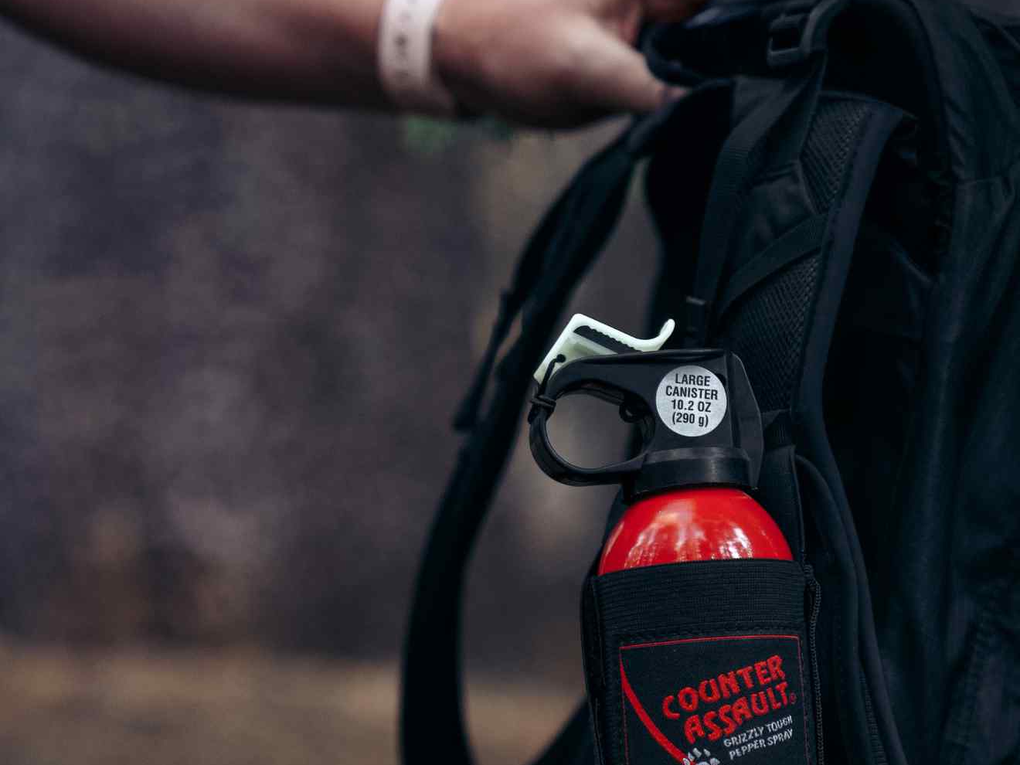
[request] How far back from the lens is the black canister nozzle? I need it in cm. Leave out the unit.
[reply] 61.5
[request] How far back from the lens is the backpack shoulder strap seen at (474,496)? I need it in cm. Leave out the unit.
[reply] 76.8
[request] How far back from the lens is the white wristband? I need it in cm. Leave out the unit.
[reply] 83.5
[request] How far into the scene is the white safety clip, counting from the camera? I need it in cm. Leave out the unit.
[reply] 63.1
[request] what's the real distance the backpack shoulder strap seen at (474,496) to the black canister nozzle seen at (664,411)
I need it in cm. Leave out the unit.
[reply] 16.8
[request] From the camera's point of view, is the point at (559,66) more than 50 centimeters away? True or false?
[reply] True
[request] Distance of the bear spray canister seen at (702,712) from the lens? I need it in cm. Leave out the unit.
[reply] 59.5
